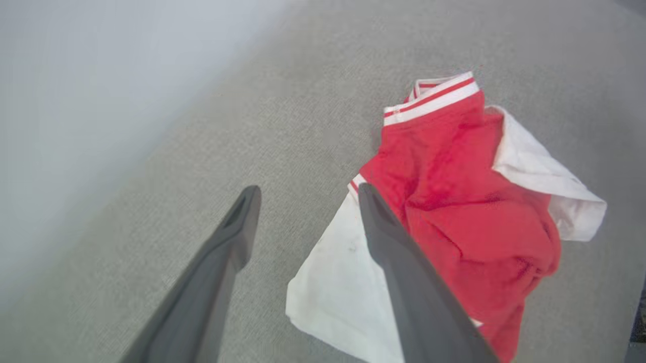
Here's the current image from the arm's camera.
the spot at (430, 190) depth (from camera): 9 in
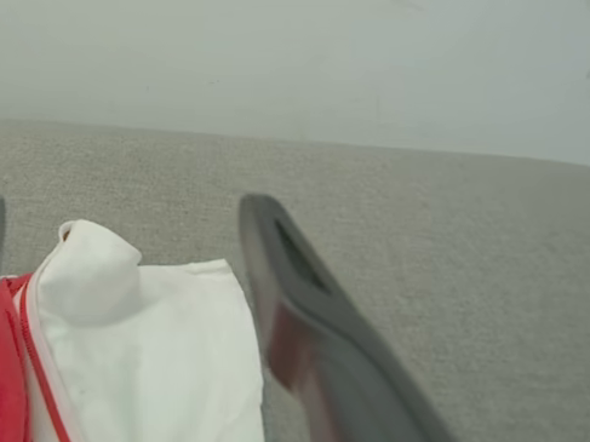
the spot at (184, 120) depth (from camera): 25 in
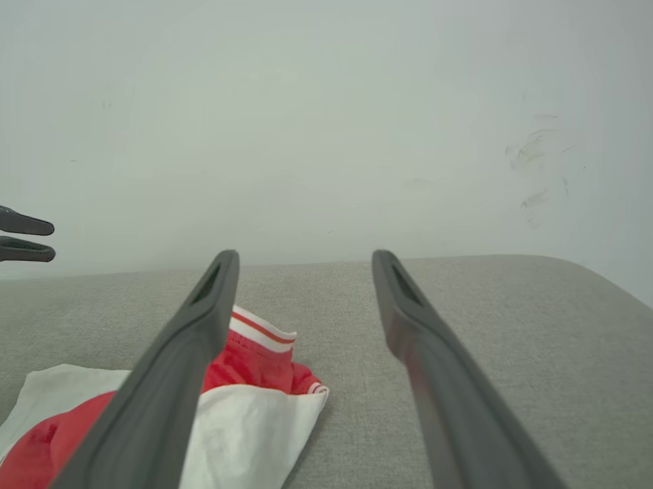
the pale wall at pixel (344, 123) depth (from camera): 23 in
